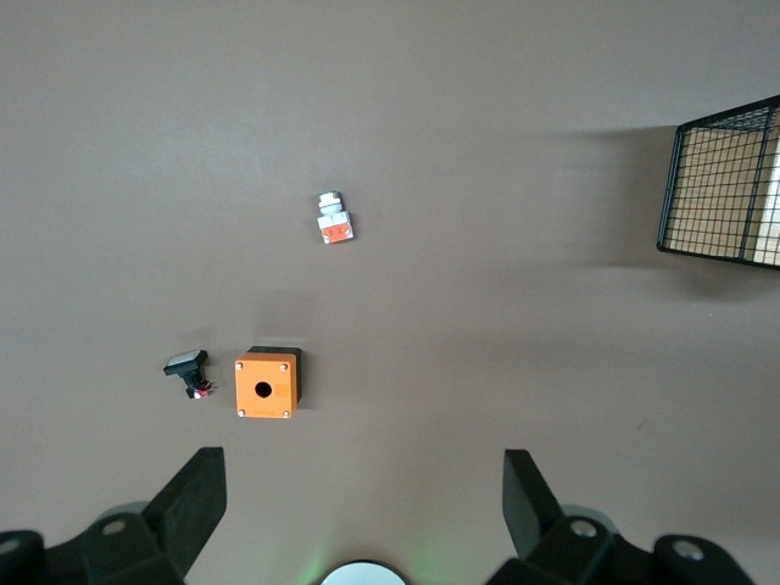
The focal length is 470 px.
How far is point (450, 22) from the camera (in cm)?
57.1
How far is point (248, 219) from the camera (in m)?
0.623
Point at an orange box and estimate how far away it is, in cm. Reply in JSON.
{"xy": [266, 371], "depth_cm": 60.2}
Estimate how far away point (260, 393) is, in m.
0.612
